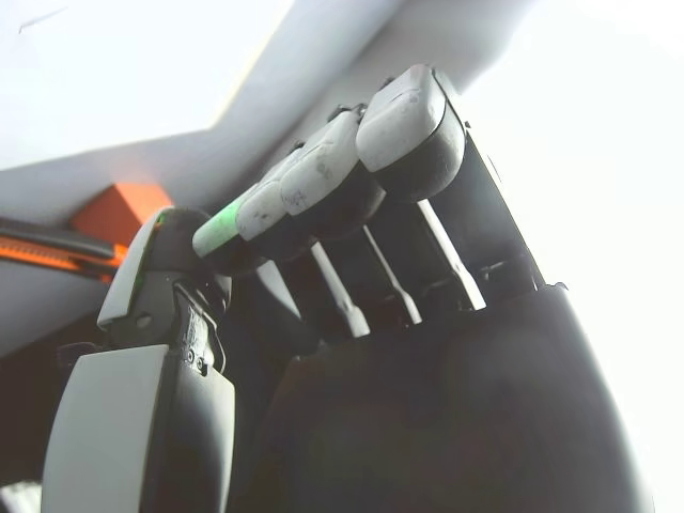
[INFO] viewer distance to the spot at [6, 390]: 0.532 m
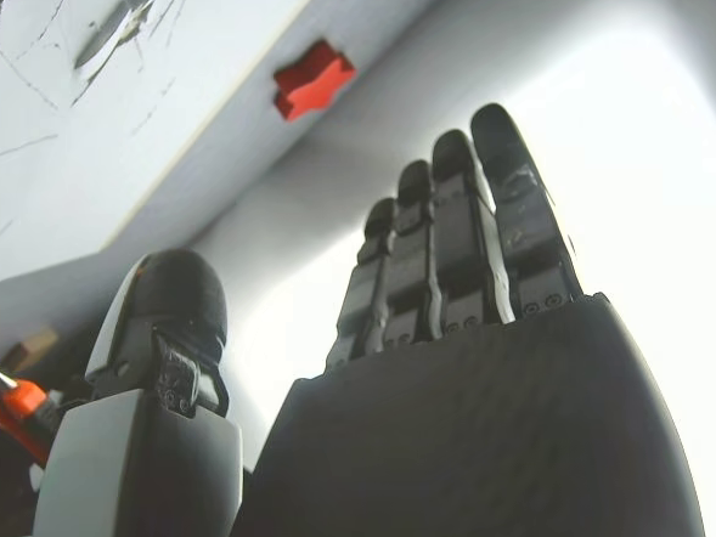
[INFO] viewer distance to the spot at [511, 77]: 0.320 m
